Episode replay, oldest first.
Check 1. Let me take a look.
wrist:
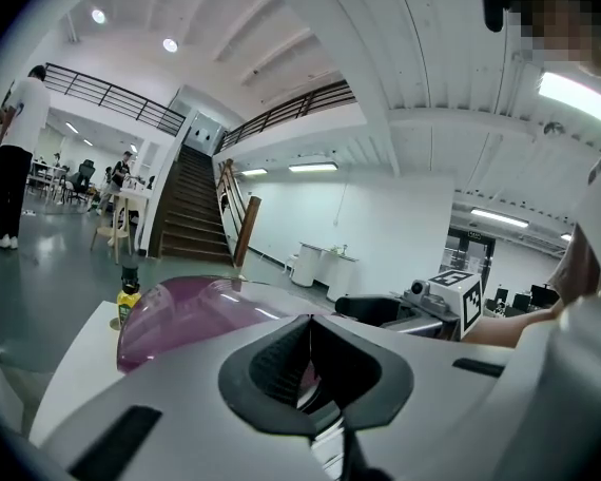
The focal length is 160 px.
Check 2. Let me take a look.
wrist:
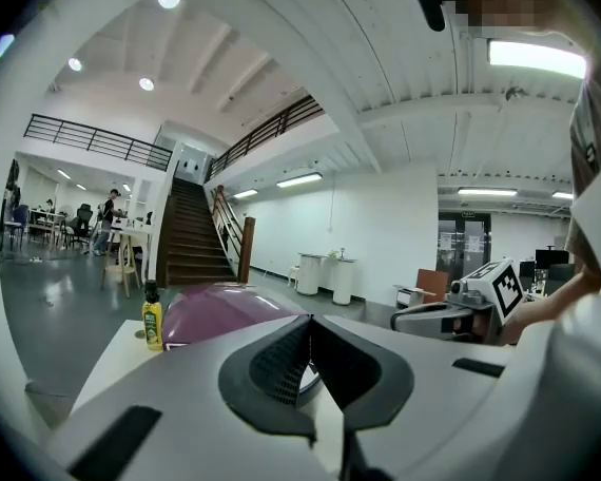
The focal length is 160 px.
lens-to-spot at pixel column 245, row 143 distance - 386 centimeters
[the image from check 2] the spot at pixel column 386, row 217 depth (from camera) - 255 centimeters
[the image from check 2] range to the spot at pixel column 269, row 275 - 423 centimeters
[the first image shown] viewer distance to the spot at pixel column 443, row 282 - 18 centimeters
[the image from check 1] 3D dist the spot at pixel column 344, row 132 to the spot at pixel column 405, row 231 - 181 centimeters
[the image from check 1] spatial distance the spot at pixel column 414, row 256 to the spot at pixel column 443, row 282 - 255 centimeters
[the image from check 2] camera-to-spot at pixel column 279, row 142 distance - 262 centimeters
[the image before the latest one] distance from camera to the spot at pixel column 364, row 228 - 276 centimeters
